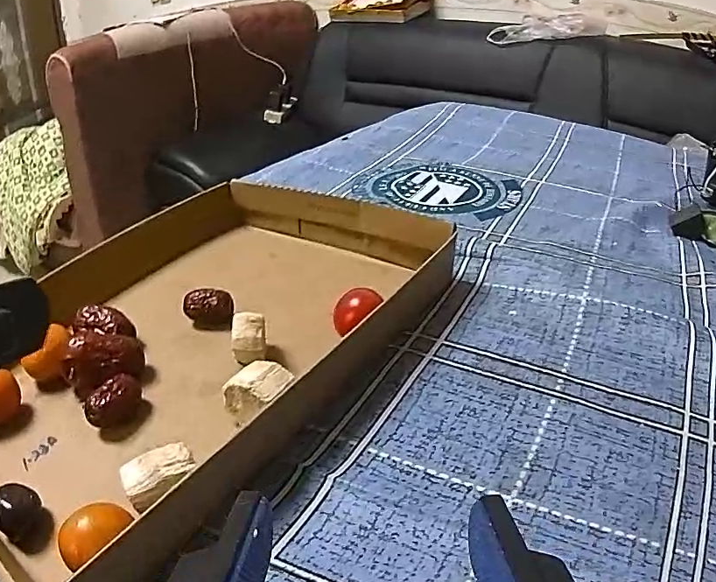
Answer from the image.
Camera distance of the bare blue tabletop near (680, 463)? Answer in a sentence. The bare blue tabletop near (680, 463) appears at a camera distance of 208 mm.
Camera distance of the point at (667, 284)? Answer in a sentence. The point at (667, 284) appears at a camera distance of 334 mm.
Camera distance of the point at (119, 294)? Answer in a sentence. The point at (119, 294) appears at a camera distance of 354 mm.
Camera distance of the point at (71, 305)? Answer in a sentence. The point at (71, 305) appears at a camera distance of 328 mm.
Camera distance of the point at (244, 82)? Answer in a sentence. The point at (244, 82) appears at a camera distance of 1686 mm.
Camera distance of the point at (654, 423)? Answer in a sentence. The point at (654, 423) appears at a camera distance of 231 mm.
